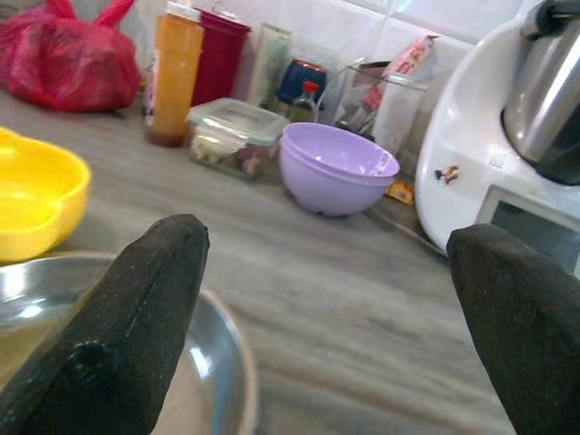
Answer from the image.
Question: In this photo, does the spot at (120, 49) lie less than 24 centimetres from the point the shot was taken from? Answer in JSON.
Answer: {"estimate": false}

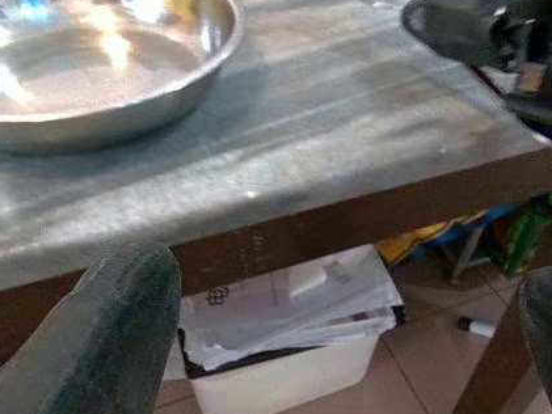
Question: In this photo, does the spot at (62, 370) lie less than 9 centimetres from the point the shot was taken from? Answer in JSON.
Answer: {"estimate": true}

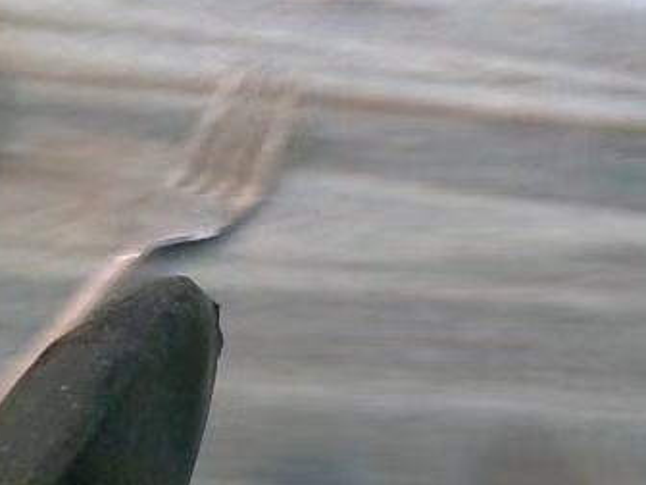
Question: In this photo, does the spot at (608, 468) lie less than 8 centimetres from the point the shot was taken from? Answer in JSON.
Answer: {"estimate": false}

